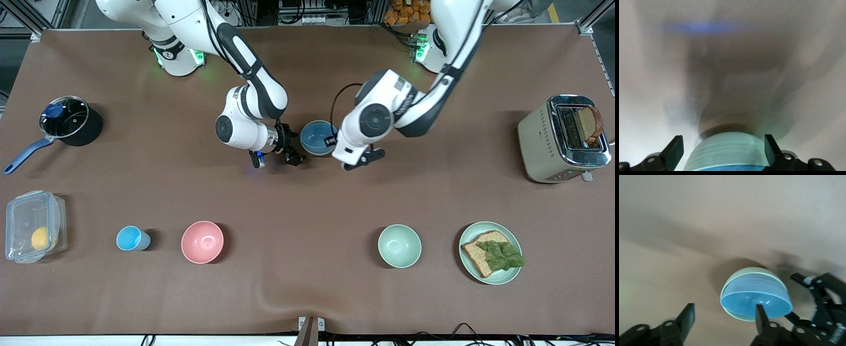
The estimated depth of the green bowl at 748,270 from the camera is 271 mm.
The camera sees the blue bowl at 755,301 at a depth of 319 mm.
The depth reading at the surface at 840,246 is 273 mm.
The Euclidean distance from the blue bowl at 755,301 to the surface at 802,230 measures 181 mm.
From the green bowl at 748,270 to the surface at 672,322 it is 180 mm.
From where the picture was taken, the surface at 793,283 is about 322 mm away.
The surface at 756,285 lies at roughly 235 mm from the camera.
